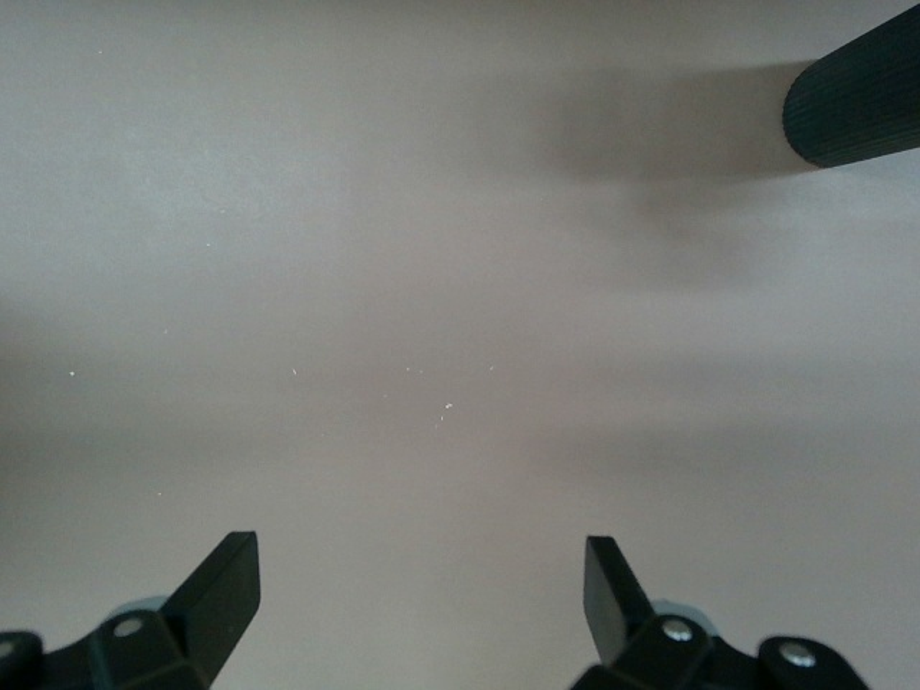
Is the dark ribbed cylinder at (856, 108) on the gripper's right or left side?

right

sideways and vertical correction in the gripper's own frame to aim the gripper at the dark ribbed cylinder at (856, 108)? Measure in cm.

right by 30 / up by 21

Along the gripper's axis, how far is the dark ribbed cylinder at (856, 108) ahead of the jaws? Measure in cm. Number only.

26

